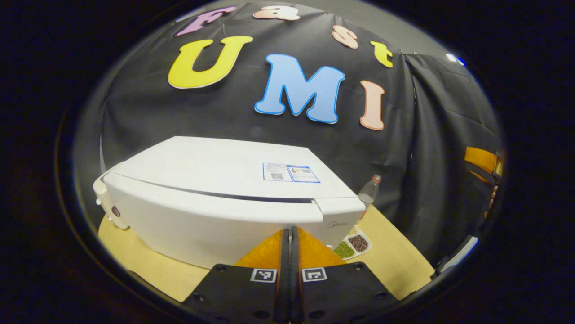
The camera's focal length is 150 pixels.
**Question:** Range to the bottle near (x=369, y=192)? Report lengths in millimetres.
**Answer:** 430

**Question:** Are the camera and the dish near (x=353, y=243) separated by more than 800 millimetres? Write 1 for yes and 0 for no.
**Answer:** 0

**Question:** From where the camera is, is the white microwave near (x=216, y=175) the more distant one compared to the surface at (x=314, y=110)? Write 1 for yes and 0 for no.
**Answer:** 0

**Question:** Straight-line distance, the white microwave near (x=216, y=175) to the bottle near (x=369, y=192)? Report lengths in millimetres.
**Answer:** 463

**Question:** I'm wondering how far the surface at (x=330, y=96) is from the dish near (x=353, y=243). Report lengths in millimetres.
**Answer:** 654

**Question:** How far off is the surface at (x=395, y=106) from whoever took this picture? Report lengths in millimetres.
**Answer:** 613

